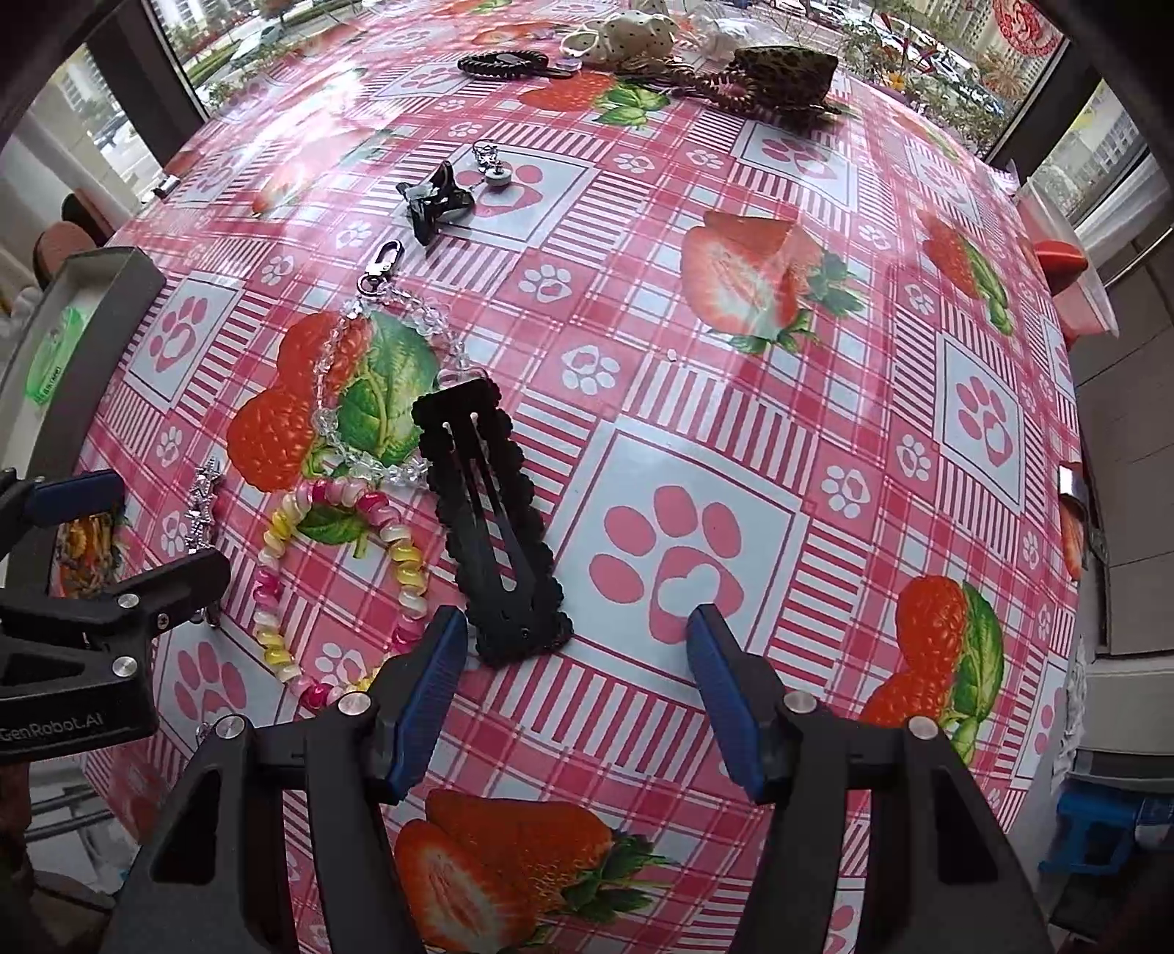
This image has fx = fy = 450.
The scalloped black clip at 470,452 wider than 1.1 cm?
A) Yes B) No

A

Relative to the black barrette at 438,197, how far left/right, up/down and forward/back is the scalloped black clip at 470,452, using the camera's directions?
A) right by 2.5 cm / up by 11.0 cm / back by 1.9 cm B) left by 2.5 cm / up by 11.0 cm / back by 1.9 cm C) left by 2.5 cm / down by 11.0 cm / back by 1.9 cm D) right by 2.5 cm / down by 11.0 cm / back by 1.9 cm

D

